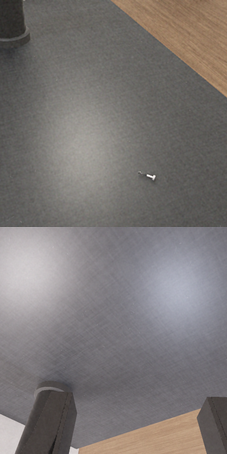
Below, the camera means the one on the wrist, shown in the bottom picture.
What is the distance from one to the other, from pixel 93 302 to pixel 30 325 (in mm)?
133

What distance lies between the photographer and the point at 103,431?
0.659 m

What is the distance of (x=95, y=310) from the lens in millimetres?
357

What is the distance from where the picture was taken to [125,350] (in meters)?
0.417

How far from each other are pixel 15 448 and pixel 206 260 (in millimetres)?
676

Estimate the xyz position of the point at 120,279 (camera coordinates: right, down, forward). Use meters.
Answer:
(0.011, -0.096, 0.317)

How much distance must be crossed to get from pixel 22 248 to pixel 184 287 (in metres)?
0.250

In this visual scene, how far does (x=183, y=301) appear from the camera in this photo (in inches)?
13.24

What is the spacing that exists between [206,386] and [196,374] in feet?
0.184

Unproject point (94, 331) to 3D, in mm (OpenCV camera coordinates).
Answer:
(-36, -18, 387)

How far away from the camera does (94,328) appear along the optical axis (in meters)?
0.383

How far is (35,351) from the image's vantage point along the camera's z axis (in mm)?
431

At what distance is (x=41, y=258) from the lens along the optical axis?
302 mm

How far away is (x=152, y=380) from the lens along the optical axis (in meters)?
0.477

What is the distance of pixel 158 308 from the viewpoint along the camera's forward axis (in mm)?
348

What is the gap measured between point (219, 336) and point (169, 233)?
217 mm

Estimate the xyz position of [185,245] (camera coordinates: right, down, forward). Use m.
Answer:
(0.100, -0.133, 0.279)
